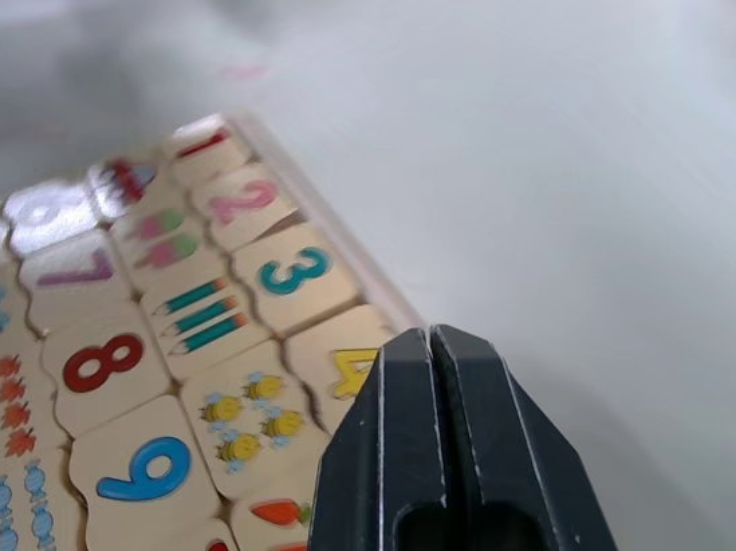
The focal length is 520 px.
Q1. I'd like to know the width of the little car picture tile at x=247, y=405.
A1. 27 millimetres

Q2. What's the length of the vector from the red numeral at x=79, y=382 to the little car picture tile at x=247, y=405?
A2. 46 millimetres

